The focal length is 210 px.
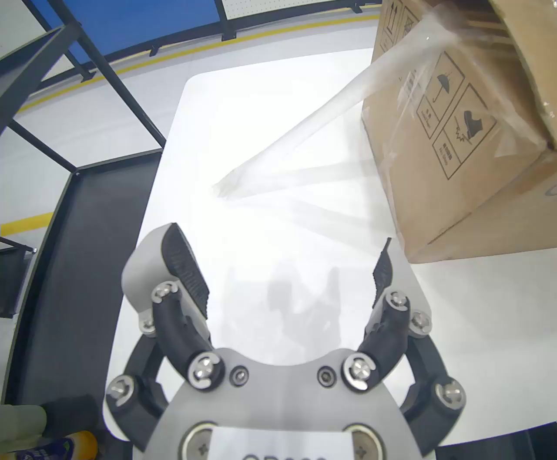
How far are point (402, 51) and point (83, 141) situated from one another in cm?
183.2

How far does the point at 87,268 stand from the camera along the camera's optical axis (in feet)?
1.681

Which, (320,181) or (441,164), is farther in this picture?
(320,181)

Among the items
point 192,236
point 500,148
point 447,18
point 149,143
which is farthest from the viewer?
point 149,143

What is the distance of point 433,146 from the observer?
0.154 metres

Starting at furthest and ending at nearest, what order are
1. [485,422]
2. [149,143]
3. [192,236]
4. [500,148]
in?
[149,143] > [192,236] > [485,422] > [500,148]

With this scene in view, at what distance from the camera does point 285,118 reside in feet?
1.115

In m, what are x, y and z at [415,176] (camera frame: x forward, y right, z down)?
(0.186, 0.119, -0.049)

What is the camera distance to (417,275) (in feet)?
0.705

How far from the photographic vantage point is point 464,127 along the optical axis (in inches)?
4.70

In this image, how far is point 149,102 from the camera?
1.402 metres

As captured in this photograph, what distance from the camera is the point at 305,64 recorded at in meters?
0.395

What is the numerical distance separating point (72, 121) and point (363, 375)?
220.2cm

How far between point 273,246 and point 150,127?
1.797 ft

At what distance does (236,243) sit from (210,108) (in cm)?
27.6

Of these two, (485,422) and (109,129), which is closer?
(485,422)

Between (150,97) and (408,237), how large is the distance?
1.893 metres

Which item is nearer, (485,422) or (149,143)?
(485,422)

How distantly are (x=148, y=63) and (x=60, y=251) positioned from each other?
1.911 m

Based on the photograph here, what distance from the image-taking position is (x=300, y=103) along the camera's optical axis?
350 millimetres

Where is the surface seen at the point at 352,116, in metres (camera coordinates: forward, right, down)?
(0.323, 0.107, -0.179)

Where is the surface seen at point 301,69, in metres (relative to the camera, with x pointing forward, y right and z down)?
(0.391, 0.033, -0.311)

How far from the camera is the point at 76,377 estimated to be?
396mm
